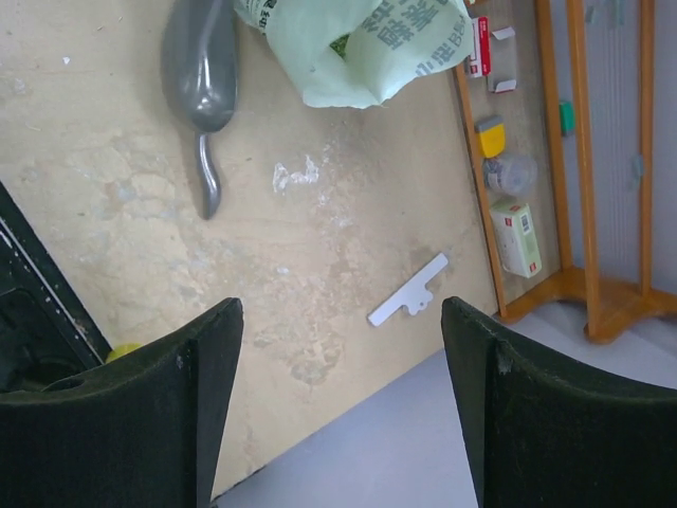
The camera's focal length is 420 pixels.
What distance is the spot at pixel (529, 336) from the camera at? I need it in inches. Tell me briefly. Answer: The camera sees the spot at pixel (529, 336) at a depth of 26.9 inches.
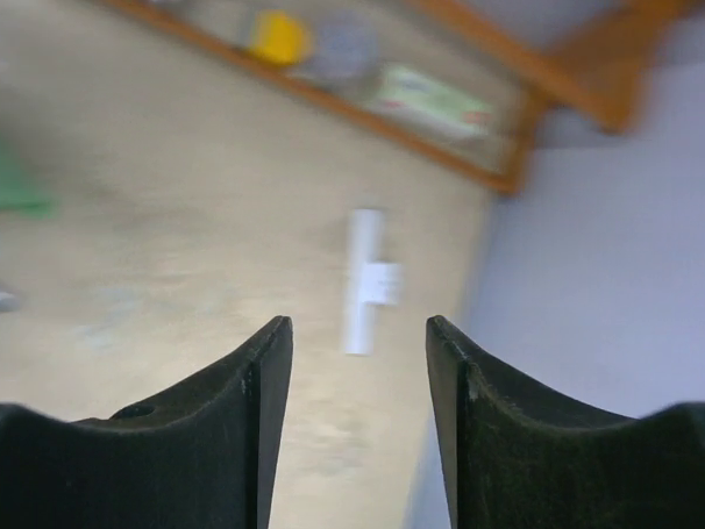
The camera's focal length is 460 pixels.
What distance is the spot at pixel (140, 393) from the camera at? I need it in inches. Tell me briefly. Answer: The camera sees the spot at pixel (140, 393) at a depth of 15.7 inches.
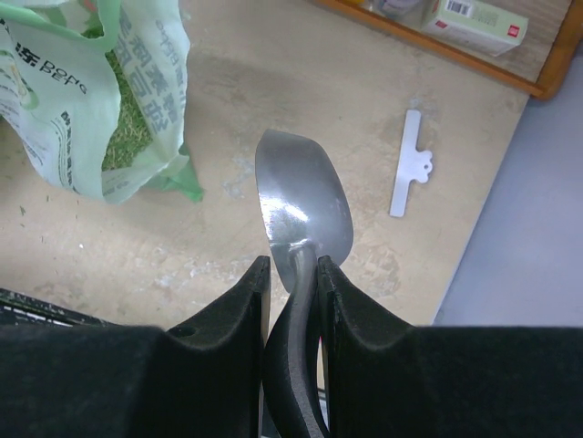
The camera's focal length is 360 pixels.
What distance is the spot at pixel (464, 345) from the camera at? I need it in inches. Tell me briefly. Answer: The camera sees the spot at pixel (464, 345) at a depth of 1.3 inches.
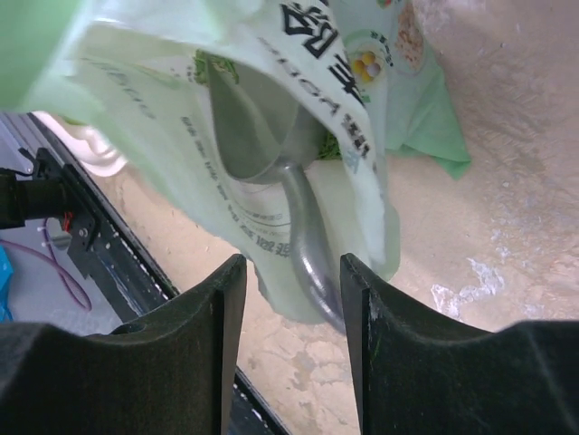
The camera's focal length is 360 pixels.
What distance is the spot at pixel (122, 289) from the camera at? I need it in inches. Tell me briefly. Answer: The camera sees the spot at pixel (122, 289) at a depth of 21.1 inches.
